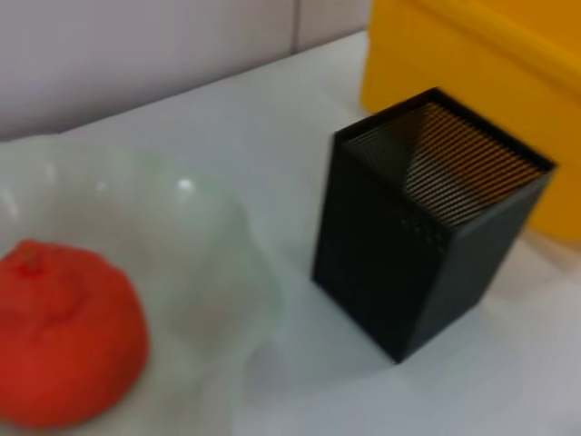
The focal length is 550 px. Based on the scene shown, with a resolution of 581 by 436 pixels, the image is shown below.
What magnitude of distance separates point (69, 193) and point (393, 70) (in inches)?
9.25

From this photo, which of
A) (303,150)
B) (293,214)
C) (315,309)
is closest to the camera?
(315,309)

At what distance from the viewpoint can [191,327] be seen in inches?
11.63

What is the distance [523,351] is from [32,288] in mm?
252

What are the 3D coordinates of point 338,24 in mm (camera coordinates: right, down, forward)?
(50, -184, 522)

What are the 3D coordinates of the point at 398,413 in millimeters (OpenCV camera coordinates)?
(57, 96, 278)

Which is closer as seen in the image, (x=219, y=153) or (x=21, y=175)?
(x=21, y=175)

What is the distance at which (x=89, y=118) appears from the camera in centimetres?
42.7

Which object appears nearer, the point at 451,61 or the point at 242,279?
the point at 242,279

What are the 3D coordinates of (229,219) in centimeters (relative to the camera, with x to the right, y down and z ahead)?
(-3.0, -0.1, 29.7)

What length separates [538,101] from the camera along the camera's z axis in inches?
12.22

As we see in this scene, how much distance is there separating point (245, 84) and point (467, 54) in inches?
7.54

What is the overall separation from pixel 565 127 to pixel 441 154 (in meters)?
0.073

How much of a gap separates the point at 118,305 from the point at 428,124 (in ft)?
0.584

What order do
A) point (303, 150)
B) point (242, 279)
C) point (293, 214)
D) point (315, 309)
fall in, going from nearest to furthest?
point (242, 279) → point (315, 309) → point (293, 214) → point (303, 150)

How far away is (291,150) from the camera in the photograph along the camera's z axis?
411mm

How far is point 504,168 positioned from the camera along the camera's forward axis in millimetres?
264

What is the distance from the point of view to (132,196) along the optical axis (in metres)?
0.320

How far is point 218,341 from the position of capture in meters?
0.277

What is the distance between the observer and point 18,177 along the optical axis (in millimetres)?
307

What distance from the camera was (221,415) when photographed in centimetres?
23.3

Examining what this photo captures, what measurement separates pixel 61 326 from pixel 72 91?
9.16 inches

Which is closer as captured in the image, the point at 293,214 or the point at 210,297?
the point at 210,297
